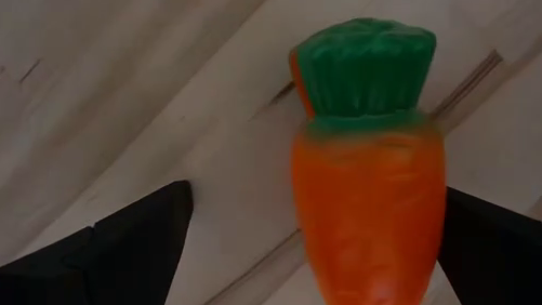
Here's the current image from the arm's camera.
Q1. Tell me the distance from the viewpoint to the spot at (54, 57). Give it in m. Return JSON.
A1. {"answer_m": 0.087}

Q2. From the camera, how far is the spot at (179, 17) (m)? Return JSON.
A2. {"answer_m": 0.087}

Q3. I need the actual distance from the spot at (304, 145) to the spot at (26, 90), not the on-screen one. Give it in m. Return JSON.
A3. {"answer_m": 0.072}

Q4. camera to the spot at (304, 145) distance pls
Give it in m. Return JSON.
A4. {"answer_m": 0.081}

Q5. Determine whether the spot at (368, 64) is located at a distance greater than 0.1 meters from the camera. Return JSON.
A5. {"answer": false}

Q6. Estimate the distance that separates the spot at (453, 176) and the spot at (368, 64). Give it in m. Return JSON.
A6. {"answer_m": 0.056}

